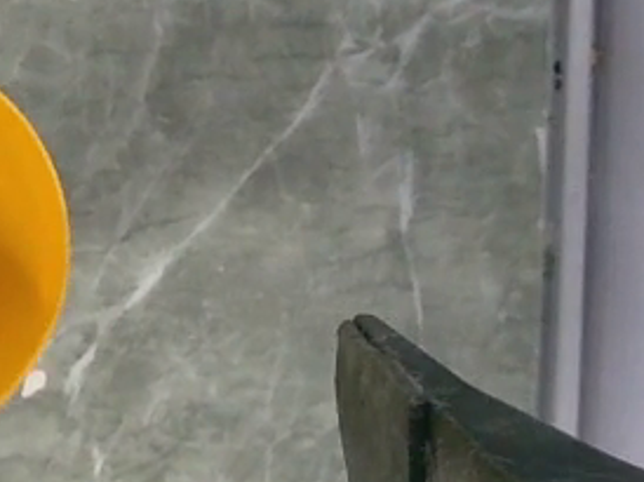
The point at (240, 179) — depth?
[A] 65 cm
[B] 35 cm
B
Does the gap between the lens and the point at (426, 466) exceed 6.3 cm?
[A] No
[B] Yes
B
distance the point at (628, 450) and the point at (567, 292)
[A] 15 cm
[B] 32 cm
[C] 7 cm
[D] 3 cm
C
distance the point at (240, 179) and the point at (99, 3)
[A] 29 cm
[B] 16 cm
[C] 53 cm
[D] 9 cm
D
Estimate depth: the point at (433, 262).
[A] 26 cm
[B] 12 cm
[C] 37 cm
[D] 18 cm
C
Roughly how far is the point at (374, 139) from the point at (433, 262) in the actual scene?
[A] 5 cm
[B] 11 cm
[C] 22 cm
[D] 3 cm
A
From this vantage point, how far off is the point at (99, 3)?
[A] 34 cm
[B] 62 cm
A
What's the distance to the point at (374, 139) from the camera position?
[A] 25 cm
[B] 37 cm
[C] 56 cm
B
